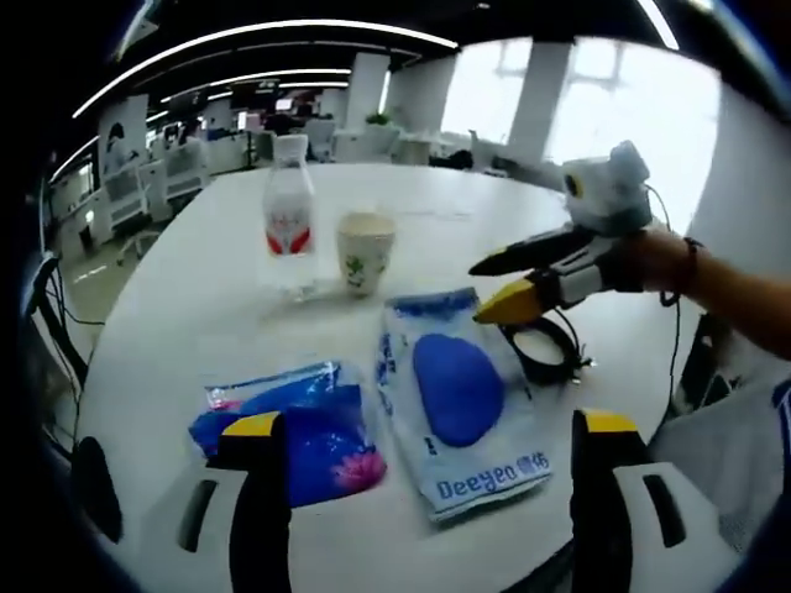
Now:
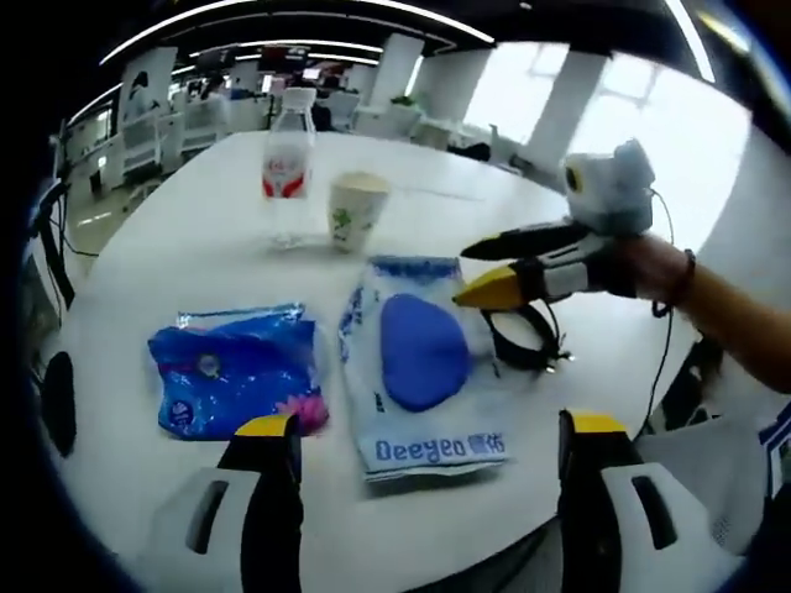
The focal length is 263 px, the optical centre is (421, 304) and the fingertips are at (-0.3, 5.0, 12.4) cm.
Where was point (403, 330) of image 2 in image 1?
[437, 370]
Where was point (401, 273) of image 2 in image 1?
[422, 312]
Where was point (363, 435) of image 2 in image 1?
[423, 479]
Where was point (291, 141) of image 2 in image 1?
[291, 195]
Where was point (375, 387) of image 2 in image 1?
[423, 432]
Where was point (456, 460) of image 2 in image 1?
[509, 484]
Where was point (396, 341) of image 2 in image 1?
[433, 383]
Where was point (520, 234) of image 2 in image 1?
[526, 245]
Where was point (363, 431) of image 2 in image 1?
[422, 476]
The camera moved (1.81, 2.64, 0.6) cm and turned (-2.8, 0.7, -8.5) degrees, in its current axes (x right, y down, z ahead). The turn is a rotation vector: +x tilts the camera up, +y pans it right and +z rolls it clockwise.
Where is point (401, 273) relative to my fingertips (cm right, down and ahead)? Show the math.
In image 1: (422, 312)
Lens distortion: small
Without the rotation = (422, 312) rotated by (2.8, -0.7, 8.5) degrees = (419, 299)
Shift in y = 299 - 273 = 26 px
Pixels from centre = 299 - 304 = -5 px
Depth = (focal length * move down - pixels from centre * move ahead) / shift = (263 * 2.64 - (-5) * 0.6) / 26 = (694.32 - (-3)) / 26 = 697.32 / 26 = 26.8 cm
Right of the camera = (x - centre x) * depth / focal length = (401 - 421) * 26.8 / 263 = -2.0 cm
Down from the camera = (y - centre y) * depth / focal length = (273 - 304) * 26.8 / 263 = -3.2 cm
Offset = (right, down, depth) - fingertips = (-2.0, -3.2, 26.8) - (-0.3, 5.0, 12.4) = (-1.7, -8.2, 14.4) cm
Between the fingers? no
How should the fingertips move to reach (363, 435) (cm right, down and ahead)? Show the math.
In image 1: (423, 479)
Lens distortion: significant, but it mostly cancels in the depth
Without the rotation = (423, 479) rotated by (2.8, -0.7, 8.5) degrees = (396, 459)
Shift in x = 396 - 363 = 33 px
Pixels from centre = 396 - 421 = -25 px
Depth = (focal length * move right - pixels from centre * move ahead) / shift = (263 * 1.81 - (-25) * 0.6) / 33 = (476.03 - (-15)) / 33 = 491.03 / 33 = 14.9 cm
Right of the camera ~ -3.7 cm
Down from the camera ~ 8.3 cm
Offset = (right, down, depth) - fingertips = (-3.7, 8.3, 14.9) - (-0.3, 5.0, 12.4) = (-3.4, 3.3, 2.5) cm
Between the fingers? no
